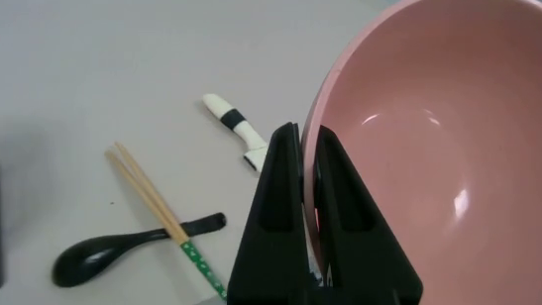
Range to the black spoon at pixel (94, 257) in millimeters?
305 mm.
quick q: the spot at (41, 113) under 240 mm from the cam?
No.
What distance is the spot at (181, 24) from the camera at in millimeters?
605 mm.
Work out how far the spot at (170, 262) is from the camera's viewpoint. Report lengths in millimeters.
335 mm.
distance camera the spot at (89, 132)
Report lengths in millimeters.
419 mm.
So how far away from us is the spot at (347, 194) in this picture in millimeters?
91 mm.
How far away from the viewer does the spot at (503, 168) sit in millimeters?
154 mm.
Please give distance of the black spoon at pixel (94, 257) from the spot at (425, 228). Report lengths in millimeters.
289 mm.
